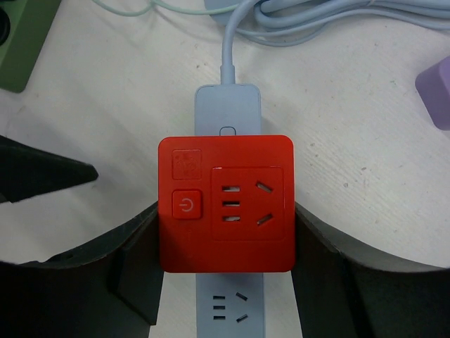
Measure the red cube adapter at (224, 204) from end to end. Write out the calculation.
Actual size: about 5.8 cm
Opposite edges: (158, 205), (294, 203)
Size in pixels = sqrt((294 - 158)^2 + (205 - 203)^2) = 136 px
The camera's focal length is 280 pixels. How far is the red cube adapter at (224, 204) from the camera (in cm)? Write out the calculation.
Depth = focal length * actual size / size in pixels = 280 * 5.8 / 136 = 11.9 cm
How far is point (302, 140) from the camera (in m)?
0.23
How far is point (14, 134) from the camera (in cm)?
27.3
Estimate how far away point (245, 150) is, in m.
0.12
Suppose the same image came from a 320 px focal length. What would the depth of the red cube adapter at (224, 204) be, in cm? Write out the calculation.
Depth = focal length * actual size / size in pixels = 320 * 5.8 / 136 = 13.6 cm
